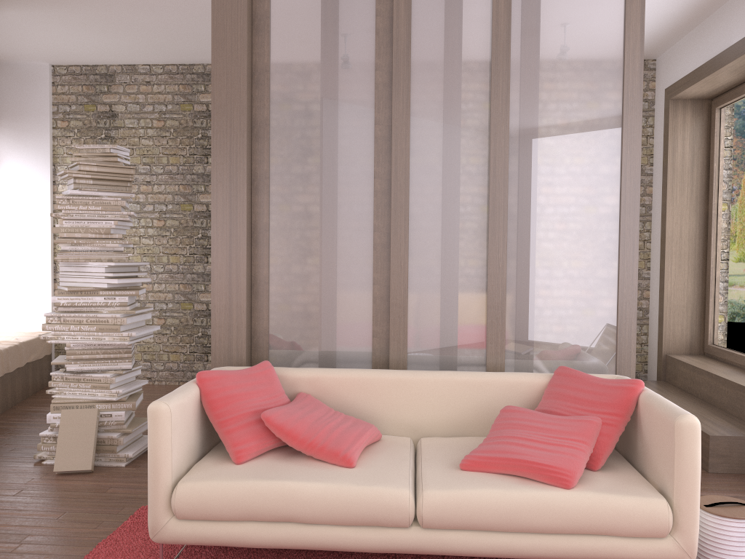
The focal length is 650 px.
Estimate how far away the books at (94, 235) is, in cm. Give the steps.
Edges: (57, 235), (123, 236)
Physical size ~ 44.4 cm
Size in pixels = sqrt((123 - 57)**2 + (236 - 235)**2) = 66 px
Depth = focal length * physical size / size in pixels = 650 * 44.4 / 66 = 437.3 cm
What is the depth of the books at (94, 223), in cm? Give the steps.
Edges: (58, 223), (133, 225)
Physical size ~ 50.2 cm
Size in pixels = sqrt((133 - 58)**2 + (225 - 223)**2) = 75 px
Depth = focal length * physical size / size in pixels = 650 * 50.2 / 75 = 435.1 cm
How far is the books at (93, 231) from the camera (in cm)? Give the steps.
Edges: (52, 229), (126, 231)
Physical size ~ 49.8 cm
Size in pixels = sqrt((126 - 52)**2 + (231 - 229)**2) = 74 px
Depth = focal length * physical size / size in pixels = 650 * 49.8 / 74 = 437.4 cm
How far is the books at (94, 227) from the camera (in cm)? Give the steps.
Edges: (56, 226), (130, 228)
Physical size ~ 50.1 cm
Size in pixels = sqrt((130 - 56)**2 + (228 - 226)**2) = 74 px
Depth = focal length * physical size / size in pixels = 650 * 50.1 / 74 = 440.1 cm
